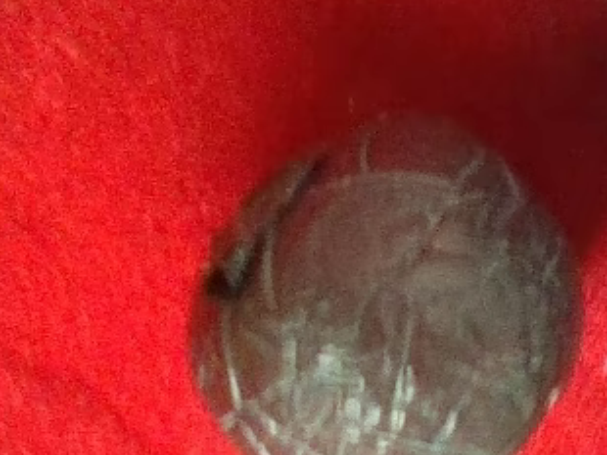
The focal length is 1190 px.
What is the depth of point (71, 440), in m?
0.215
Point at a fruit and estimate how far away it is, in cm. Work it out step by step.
Position in the image: (380, 320)
Edge pixels: (239, 444), (532, 202)
Size in the image = √((532 - 239)² + (444 - 202)²) = 380 px
Real size ≈ 5.3 cm
Distance from the camera = focal length · real size / size in the image = 1190 · 5.3 / 380 = 16.6 cm
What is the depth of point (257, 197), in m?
0.172
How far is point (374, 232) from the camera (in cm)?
15.8
